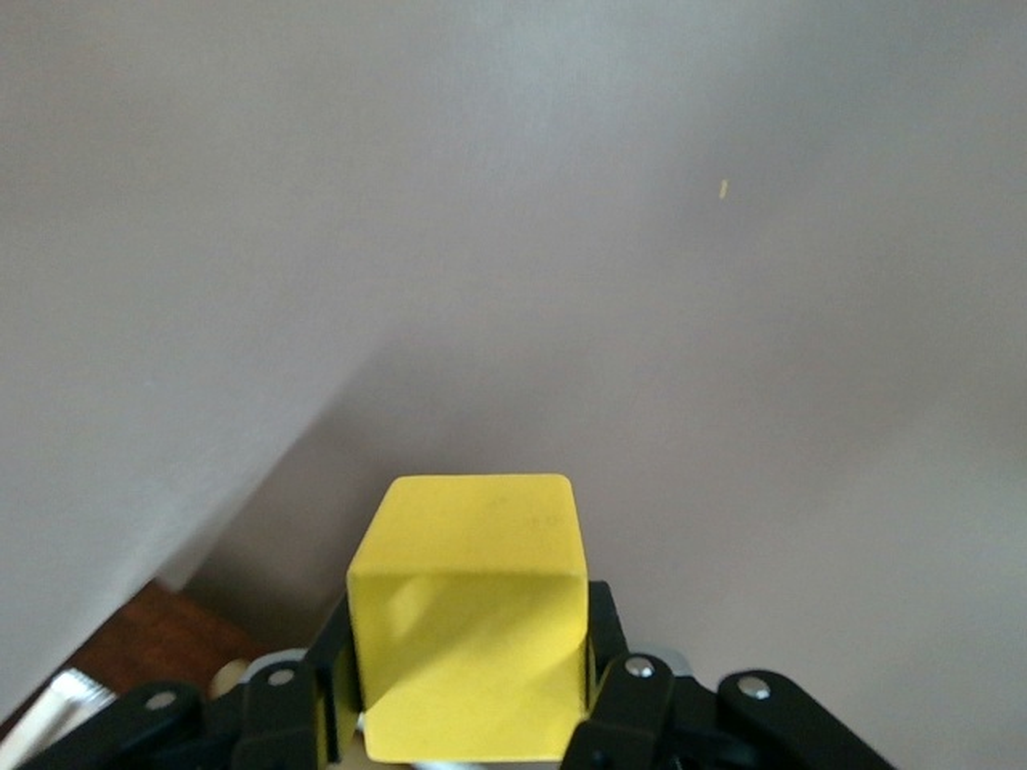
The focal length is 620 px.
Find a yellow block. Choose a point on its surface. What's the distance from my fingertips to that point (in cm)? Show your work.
Where the fingertips would meet: at (476, 613), depth ≈ 16.4 cm
Yellow block: at (469, 578), depth ≈ 12.1 cm
Forward = object depth - fingertip depth = 12.1 - 16.4 = -4.3 cm
Right of the fingertips ≈ 0.1 cm
Down from the fingertips ≈ -2.3 cm
Distance = sqrt(forward^2 + right^2 + down^2) = sqrt((-4.3)^2 + 0.1^2 + (-2.3)^2) = 4.9 cm
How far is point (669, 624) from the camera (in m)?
0.48
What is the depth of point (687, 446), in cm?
44.7
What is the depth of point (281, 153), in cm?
39.0
